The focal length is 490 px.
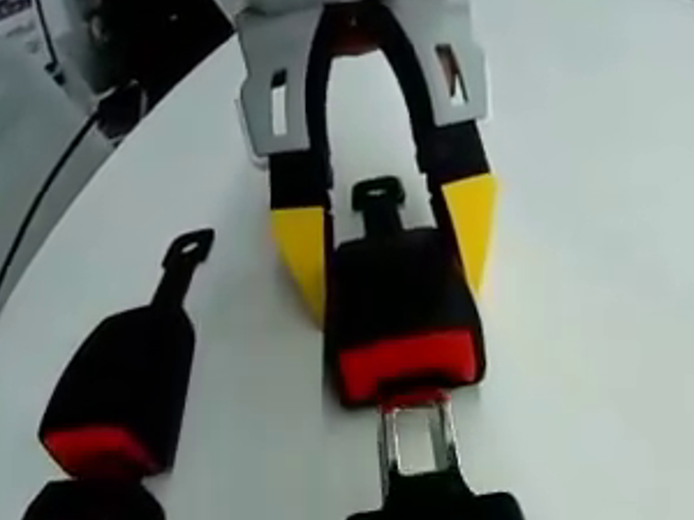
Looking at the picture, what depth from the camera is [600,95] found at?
1.222 feet

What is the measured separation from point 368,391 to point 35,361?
205mm

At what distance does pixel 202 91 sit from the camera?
620 millimetres

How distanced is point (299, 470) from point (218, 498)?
0.03 metres

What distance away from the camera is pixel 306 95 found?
0.612 feet

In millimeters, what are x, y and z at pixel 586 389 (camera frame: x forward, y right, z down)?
(150, 82, 43)

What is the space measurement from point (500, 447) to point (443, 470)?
27 millimetres

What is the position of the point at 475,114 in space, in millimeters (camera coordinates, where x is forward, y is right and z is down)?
(186, 48, -60)

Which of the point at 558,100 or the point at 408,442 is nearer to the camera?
the point at 408,442

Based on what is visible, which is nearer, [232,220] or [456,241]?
[456,241]

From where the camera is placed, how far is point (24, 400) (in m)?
0.21

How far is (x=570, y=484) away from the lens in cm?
12.4

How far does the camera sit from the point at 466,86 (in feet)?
0.61

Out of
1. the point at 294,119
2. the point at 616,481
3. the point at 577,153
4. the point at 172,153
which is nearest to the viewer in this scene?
the point at 616,481

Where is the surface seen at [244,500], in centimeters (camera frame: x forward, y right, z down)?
(14.5, -3.6, 7.6)

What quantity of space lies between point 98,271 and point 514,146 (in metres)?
0.28

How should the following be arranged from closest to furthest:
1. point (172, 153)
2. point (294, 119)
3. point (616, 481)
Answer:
point (616, 481), point (294, 119), point (172, 153)

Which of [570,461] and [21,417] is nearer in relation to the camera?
[570,461]

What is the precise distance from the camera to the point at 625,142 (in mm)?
297

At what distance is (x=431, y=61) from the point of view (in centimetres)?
18.4

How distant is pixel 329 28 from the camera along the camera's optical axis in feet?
0.63

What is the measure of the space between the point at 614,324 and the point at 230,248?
0.648 ft

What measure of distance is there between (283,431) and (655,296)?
0.527 ft
